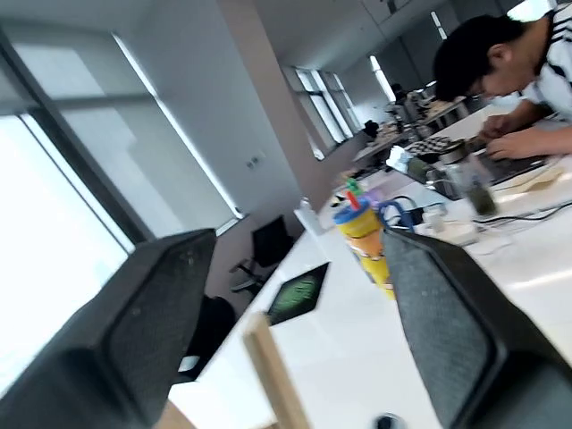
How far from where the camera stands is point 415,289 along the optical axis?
7.8 centimetres

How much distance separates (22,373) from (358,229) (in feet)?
1.699

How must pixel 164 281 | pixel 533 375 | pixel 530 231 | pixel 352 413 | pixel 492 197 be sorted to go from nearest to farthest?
pixel 533 375
pixel 164 281
pixel 352 413
pixel 530 231
pixel 492 197

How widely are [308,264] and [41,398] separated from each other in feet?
3.506

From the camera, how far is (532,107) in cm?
89.7

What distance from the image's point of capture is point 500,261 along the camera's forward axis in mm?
495

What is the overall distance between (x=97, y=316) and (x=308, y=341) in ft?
2.039

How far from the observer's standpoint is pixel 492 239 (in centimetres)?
56.2

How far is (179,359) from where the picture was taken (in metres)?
0.077

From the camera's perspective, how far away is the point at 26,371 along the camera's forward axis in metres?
0.044

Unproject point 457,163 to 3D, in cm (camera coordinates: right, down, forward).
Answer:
(37.9, -14.8, 62.4)

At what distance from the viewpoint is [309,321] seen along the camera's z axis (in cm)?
70.3

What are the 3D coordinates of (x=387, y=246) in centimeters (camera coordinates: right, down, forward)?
(3.4, 0.7, 9.7)

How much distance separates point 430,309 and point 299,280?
0.955 meters

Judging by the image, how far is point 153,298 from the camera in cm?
6.6

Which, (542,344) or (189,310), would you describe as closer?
(542,344)

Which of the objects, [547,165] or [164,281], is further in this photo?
[547,165]

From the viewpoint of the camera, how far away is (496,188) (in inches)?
29.05

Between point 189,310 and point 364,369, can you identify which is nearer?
point 189,310

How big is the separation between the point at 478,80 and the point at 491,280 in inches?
39.18

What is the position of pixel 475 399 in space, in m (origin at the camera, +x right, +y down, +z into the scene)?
(0.038, 0.035, 0.055)

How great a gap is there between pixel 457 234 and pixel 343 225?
0.273 meters

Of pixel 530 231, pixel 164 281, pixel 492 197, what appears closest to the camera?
pixel 164 281
